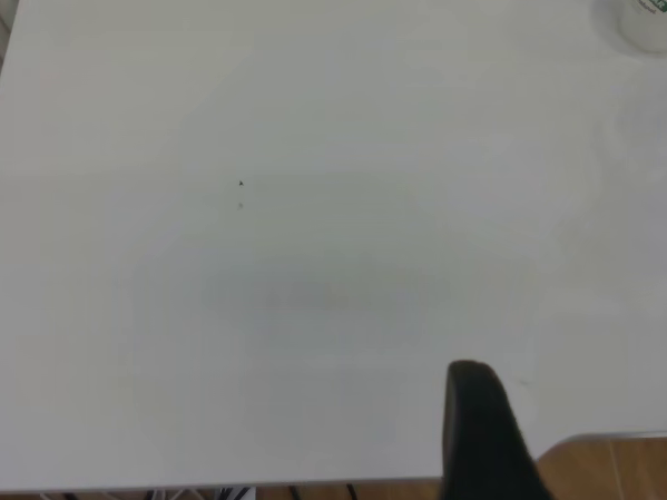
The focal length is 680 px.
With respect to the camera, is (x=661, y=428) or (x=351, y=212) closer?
(x=661, y=428)

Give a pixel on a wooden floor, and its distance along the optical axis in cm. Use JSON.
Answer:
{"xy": [614, 476], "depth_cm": 124.3}

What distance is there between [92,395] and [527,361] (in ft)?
1.02

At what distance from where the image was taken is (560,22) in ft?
2.07

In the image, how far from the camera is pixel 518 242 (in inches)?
20.96

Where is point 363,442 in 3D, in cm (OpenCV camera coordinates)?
(2.1, 13.2, 46.7)

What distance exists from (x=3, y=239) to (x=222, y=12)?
0.936 ft

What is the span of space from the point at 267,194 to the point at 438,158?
5.69 inches

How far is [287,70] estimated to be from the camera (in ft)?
2.02

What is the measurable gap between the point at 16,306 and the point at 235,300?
165mm

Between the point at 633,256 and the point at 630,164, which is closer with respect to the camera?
the point at 633,256

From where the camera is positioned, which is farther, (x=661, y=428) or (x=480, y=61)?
(x=480, y=61)

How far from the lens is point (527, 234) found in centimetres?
53.5

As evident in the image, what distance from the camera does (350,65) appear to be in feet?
2.02

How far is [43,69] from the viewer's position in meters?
0.62

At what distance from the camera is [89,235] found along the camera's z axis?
1.784 feet

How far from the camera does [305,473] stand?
45.9 centimetres

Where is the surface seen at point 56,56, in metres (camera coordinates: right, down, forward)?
(-0.252, -0.177, 0.628)
